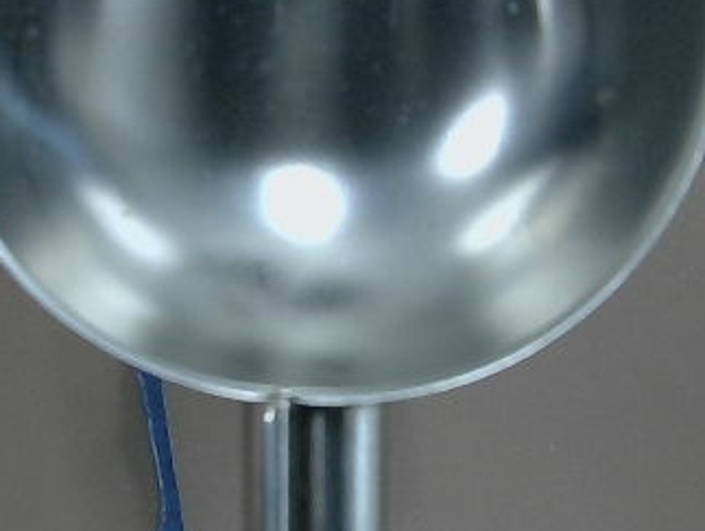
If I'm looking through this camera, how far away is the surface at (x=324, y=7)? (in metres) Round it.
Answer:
0.15 m
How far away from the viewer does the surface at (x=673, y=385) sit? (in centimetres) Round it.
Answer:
32 cm
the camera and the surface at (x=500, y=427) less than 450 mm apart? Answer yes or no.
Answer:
Yes
